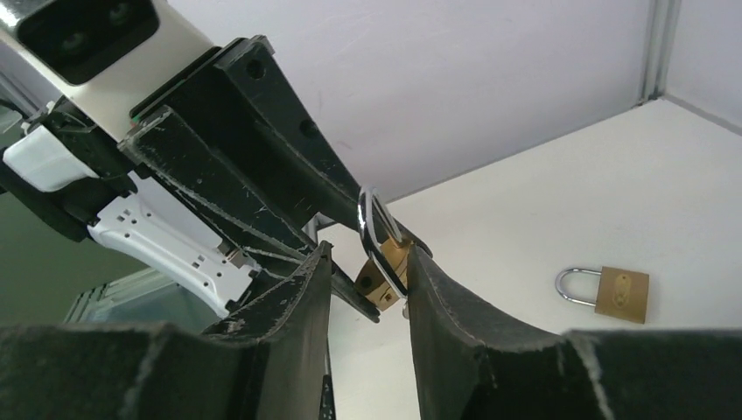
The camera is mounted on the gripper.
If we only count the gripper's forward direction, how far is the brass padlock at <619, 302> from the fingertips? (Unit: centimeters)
11.1 cm
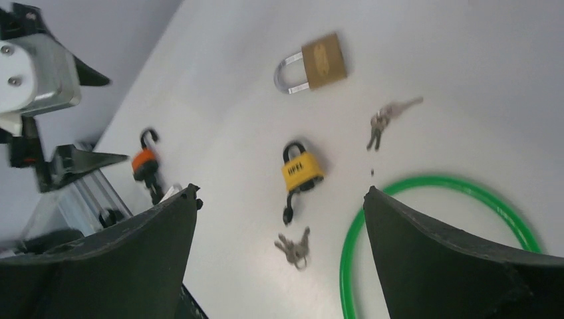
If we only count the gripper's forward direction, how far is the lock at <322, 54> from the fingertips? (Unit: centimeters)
26.3 cm
